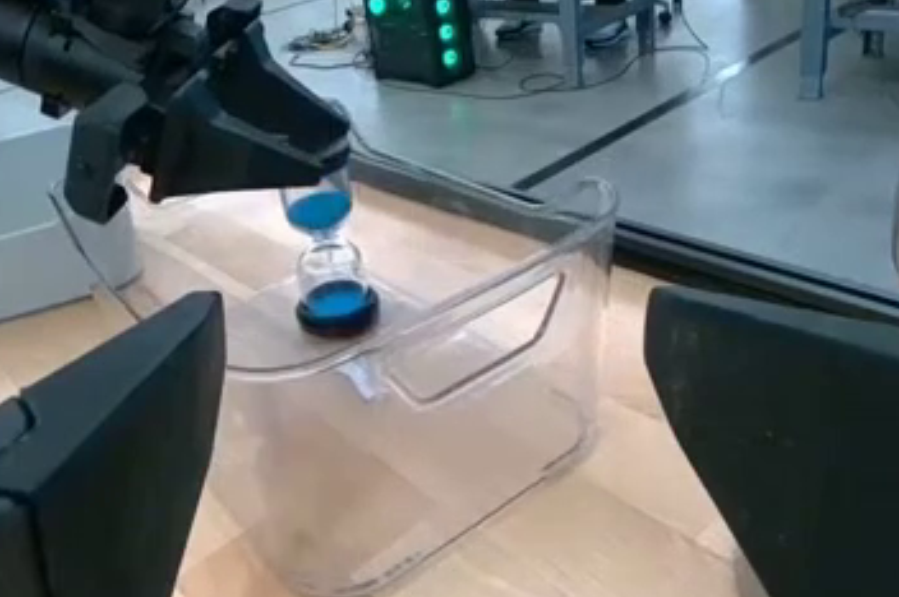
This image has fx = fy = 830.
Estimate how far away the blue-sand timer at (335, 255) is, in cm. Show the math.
Physical size ≈ 3.6 cm
Opposite edges: (297, 265), (359, 250)
Size in the image = √((359 - 297)² + (265 - 250)²) = 64 px
Depth = focal length · physical size / size in the image = 830 · 3.6 / 64 = 46.7 cm
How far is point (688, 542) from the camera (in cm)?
29.0
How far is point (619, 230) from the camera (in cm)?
47.1
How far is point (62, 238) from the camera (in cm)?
53.0
